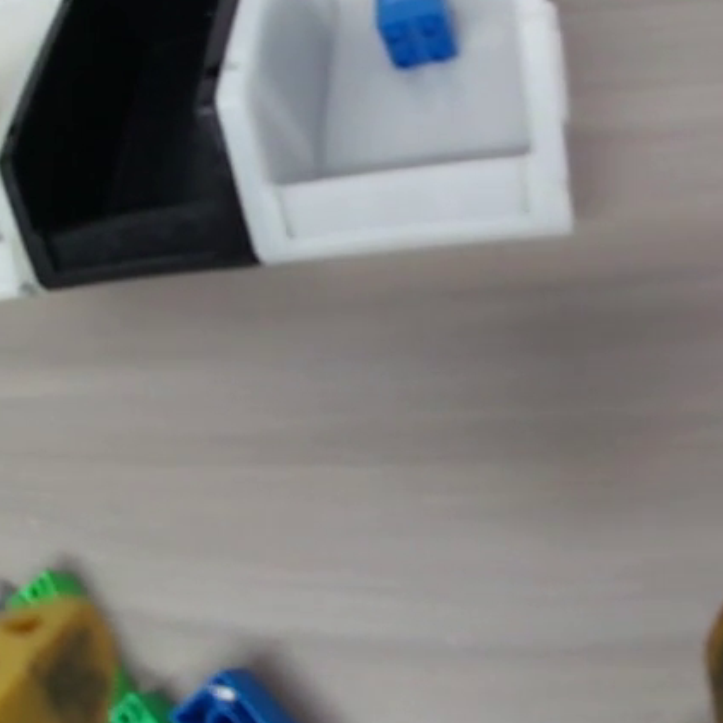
Q: Where is the blue brick at column 230, row 722 relative to the black bin at column 115, row 172 in the image, left or right?
A: right
Q: i need to know: does the blue brick at column 230, row 722 go farther from the camera or closer to the camera when it's moved to the black bin at column 115, row 172?
A: farther
Q: Ignoring left and right, is the black bin at column 115, row 172 up or down from the blue brick at column 230, row 722 in the picture?
A: up
